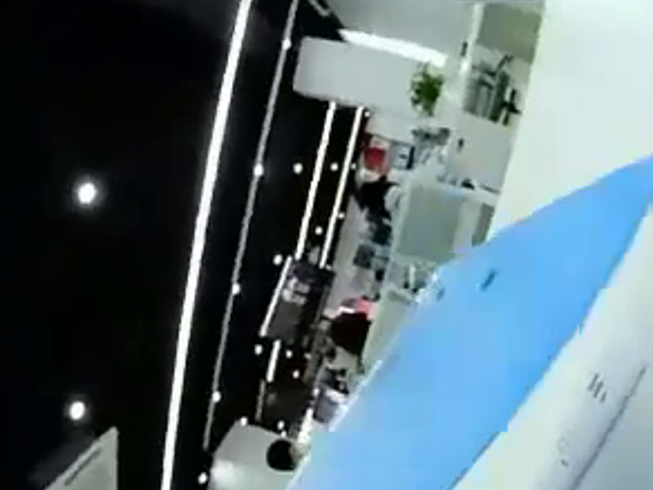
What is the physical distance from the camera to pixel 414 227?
248.5cm

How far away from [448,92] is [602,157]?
311.8 centimetres

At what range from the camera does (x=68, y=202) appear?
8.803 ft

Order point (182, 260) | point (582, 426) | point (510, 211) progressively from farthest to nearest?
point (182, 260) → point (510, 211) → point (582, 426)

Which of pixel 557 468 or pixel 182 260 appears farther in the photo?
pixel 182 260

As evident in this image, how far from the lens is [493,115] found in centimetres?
300.3

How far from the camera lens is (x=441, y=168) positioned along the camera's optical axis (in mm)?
2791

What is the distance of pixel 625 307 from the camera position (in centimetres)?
25.6

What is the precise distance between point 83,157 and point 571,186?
2.976 m

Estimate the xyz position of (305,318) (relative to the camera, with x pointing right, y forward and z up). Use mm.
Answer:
(-144, 3239, -508)

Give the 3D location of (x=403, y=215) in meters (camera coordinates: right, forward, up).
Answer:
(0.406, 2.485, 0.162)

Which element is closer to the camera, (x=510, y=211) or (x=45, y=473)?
(x=510, y=211)

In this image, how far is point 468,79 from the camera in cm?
305.1

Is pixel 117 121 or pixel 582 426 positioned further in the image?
pixel 117 121

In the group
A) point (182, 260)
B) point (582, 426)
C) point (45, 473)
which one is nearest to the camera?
point (582, 426)

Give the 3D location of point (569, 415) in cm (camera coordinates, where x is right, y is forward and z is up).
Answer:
(17.2, 28.2, -10.3)

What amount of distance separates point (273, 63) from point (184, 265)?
2.604 meters

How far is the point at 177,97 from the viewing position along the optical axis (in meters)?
3.592

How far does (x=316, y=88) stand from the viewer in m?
5.856

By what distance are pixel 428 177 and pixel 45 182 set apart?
218.5 cm

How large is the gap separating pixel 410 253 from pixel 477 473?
2.101 m

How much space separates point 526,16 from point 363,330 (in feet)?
7.788

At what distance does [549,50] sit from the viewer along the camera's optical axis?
61.4 cm
